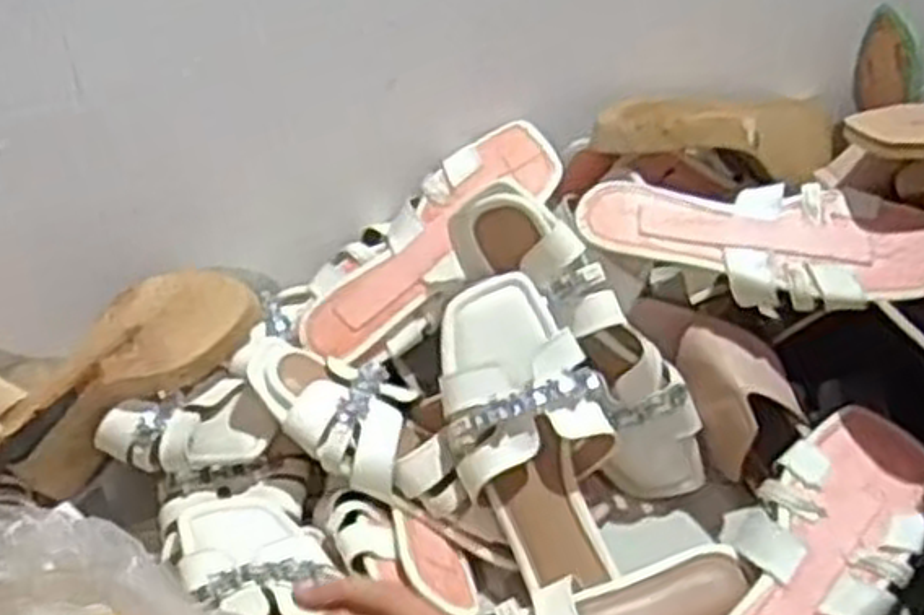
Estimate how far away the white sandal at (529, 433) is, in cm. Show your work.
Edges: (482, 280), (585, 589)
Physical span ≈ 21.1 cm
Span in the image = √((585 − 482)² + (589 − 280)²) = 326 px
Focal length ≈ 1120 px
Distance = focal length × physical span / span in the image = 1120 × 21.1 / 326 = 72.5 cm
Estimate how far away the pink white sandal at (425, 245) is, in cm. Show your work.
Edges: (314, 353), (542, 133)
Physical span ≈ 23.5 cm
Span in the image = √((542 − 314)² + (353 − 133)²) = 317 px
Distance = focal length × physical span / span in the image = 1120 × 23.5 / 317 = 83.0 cm
